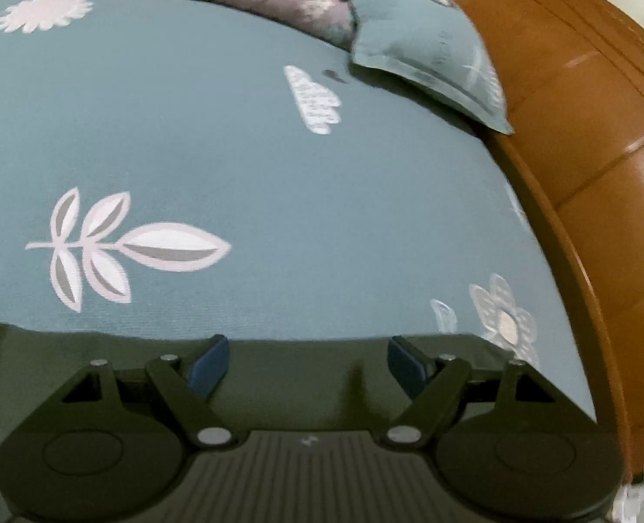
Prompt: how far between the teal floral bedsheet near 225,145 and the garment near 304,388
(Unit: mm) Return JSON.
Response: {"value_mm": 185}

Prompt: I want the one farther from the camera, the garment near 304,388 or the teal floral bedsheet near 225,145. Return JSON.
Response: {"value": "teal floral bedsheet"}

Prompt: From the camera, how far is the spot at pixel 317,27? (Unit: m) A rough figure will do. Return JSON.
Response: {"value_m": 0.47}

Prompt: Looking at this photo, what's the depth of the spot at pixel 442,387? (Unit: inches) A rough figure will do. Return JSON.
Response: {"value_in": 3}

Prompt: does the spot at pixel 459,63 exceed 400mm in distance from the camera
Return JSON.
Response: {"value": true}

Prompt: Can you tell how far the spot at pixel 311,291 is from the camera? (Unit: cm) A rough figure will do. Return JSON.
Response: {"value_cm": 21}

